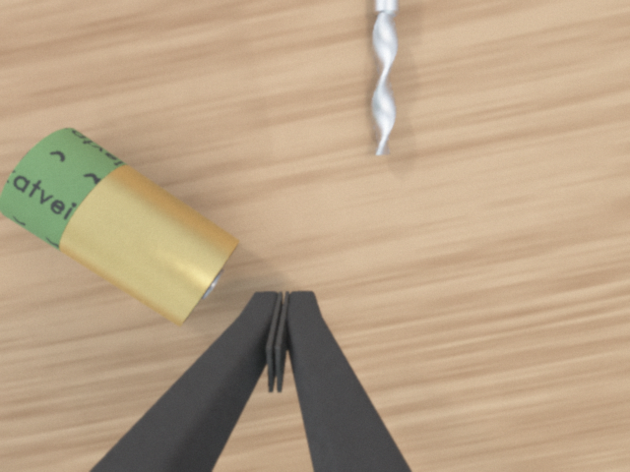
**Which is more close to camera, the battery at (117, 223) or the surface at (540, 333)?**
battery at (117, 223)

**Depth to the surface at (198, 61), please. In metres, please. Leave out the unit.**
0.151

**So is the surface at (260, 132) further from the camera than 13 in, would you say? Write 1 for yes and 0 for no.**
0

